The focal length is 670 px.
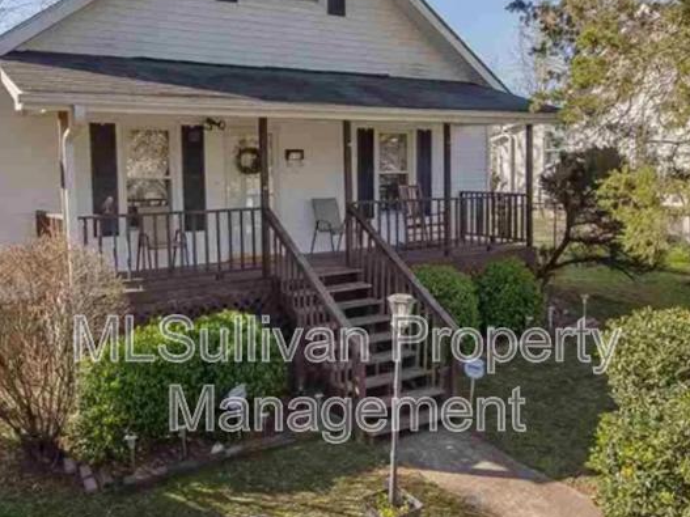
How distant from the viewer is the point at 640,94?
8.20m

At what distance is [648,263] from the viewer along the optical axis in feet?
39.2

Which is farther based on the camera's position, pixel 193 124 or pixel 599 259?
pixel 599 259

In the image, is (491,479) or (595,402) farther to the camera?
(595,402)

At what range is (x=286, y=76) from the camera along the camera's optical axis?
10517 millimetres

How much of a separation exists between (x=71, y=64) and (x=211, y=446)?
551 cm

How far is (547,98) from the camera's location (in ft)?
32.4

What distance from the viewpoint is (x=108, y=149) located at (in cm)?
933

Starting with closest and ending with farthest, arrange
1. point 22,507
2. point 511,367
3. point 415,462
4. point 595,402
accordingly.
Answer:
point 22,507 → point 415,462 → point 595,402 → point 511,367

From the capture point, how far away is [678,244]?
9530 mm

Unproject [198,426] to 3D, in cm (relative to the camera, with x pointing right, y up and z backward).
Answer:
(-141, -160, -650)

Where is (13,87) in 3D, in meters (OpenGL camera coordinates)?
(-3.68, 1.91, -7.31)

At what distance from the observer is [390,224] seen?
1174 cm

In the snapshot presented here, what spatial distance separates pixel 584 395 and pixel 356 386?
2.91 meters

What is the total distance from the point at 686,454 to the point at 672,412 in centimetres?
43

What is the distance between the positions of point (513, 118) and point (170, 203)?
5.69 metres

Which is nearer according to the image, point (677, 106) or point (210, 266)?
point (677, 106)

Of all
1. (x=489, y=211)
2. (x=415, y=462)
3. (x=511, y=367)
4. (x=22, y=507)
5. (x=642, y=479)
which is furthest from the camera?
(x=489, y=211)

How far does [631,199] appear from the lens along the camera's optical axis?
26.7 feet

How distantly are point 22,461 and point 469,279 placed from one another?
20.7 feet

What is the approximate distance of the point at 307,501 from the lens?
5.54 m

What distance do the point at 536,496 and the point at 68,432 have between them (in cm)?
410

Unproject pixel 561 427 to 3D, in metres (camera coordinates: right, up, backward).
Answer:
(2.28, -1.77, -7.16)
